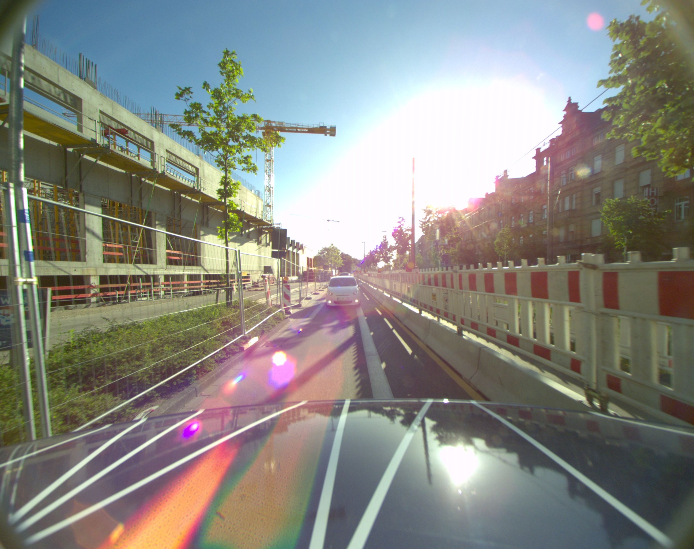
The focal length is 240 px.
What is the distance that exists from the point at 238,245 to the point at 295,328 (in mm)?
21533

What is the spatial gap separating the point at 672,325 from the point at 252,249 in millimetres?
30996

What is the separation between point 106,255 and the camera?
13772 millimetres

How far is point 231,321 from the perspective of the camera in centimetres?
611

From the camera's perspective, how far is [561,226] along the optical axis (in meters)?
33.8

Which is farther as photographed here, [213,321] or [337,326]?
[337,326]

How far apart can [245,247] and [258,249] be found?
2.96m

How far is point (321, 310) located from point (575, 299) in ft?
33.8

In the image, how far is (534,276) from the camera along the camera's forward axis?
3267cm

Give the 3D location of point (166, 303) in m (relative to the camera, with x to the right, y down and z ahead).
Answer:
(-10.36, 1.46, 13.90)

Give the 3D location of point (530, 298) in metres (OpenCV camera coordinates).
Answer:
(1.82, 0.21, 2.43)

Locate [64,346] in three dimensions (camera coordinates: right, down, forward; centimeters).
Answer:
(-532, 130, 457)

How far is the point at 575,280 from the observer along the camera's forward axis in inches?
1238

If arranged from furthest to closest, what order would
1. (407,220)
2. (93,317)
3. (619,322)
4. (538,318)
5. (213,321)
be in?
1. (407,220)
2. (93,317)
3. (213,321)
4. (538,318)
5. (619,322)

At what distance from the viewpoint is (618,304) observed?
62.5 inches

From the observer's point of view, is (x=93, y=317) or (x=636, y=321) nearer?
(x=636, y=321)

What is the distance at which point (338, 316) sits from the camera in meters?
9.82

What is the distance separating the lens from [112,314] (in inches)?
401

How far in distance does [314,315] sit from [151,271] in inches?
513

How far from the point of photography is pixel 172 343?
14.1ft

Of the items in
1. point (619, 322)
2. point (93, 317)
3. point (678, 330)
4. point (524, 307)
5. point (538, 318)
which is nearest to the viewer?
point (678, 330)

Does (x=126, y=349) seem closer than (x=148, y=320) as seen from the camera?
Yes

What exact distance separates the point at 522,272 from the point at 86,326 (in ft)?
169
